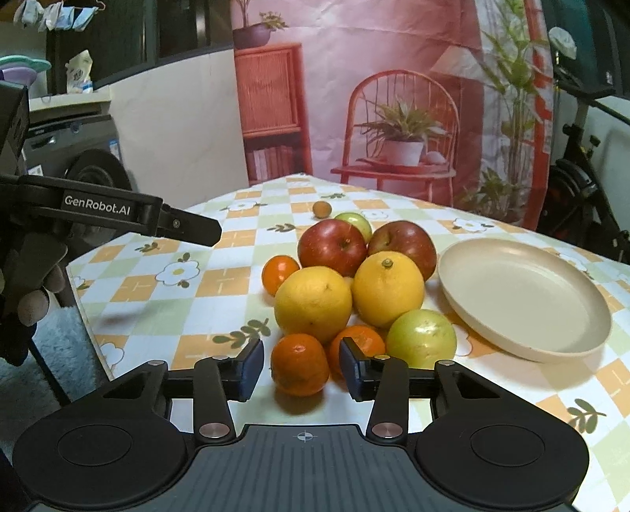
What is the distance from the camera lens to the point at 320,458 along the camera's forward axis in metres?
0.049

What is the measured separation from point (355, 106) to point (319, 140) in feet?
0.534

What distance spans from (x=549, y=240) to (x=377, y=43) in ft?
2.537

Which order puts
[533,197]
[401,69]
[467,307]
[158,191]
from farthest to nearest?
[158,191] → [533,197] → [401,69] → [467,307]

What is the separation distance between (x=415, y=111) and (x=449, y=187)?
30.5cm

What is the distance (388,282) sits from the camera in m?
0.193

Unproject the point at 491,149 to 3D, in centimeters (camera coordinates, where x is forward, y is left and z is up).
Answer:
(86.1, -71.3, 47.1)

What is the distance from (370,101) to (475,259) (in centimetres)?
74.1

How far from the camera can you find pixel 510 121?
793 millimetres

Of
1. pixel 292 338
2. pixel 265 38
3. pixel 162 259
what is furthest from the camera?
pixel 265 38

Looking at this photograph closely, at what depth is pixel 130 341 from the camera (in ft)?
0.747

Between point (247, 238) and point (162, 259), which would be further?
point (247, 238)

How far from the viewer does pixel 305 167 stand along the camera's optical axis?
35.90 inches

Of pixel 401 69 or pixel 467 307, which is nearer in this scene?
pixel 467 307

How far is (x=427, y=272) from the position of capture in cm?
24.5

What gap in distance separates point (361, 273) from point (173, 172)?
125.5 cm

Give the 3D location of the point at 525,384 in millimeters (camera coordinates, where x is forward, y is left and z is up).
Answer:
(155, -161, -78)

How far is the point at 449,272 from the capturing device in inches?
10.42

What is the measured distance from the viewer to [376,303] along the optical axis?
0.198m

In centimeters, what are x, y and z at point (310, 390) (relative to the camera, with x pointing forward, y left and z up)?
(14.3, -0.4, -5.9)

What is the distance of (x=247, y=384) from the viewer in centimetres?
10.1

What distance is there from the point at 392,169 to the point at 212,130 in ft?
2.472
